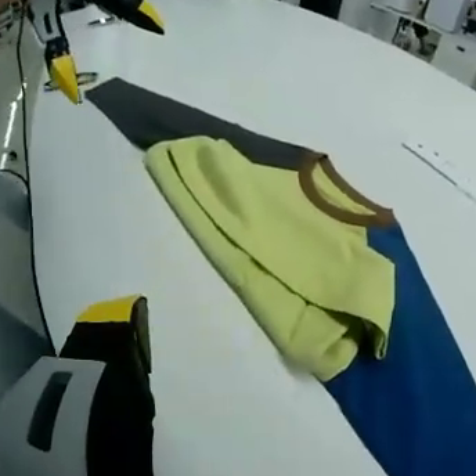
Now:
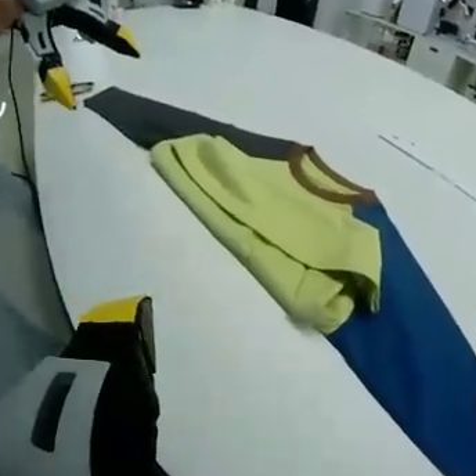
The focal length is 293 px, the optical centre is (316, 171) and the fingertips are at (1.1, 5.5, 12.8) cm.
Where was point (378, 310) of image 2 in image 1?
[384, 356]
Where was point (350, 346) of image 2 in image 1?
[349, 396]
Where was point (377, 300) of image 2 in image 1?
[383, 347]
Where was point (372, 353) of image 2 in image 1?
[373, 403]
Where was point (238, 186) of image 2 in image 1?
[237, 200]
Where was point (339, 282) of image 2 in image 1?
[343, 325]
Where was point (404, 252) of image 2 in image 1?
[421, 286]
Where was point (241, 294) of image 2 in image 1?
[230, 329]
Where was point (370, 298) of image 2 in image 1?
[376, 344]
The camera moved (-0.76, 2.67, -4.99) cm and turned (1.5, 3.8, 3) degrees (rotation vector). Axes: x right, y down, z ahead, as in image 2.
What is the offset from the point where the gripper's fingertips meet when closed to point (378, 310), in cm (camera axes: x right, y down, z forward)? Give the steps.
Match in image 1: (384, 356)
Lens distortion: too large to triangulate
Estimated depth ≈ 27.3 cm
Right of the camera ≈ 6.3 cm
Down from the camera ≈ 14.3 cm
From the fingertips = (right, down, depth) - fingertips = (6.3, 14.3, 27.3) - (1.1, 5.5, 12.8) = (5.2, 8.8, 14.5) cm
Is that point where the fingertips would close? no
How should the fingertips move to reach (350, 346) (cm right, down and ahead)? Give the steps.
Match in image 1: (349, 396)
Lens distortion: too large to triangulate
Estimated depth ≈ 23.6 cm
Right of the camera ≈ 3.1 cm
Down from the camera ≈ 16.3 cm
From the fingertips = (right, down, depth) - fingertips = (3.1, 16.3, 23.6) - (1.1, 5.5, 12.8) = (2.0, 10.8, 10.8) cm
Is that point where the fingertips would close? no
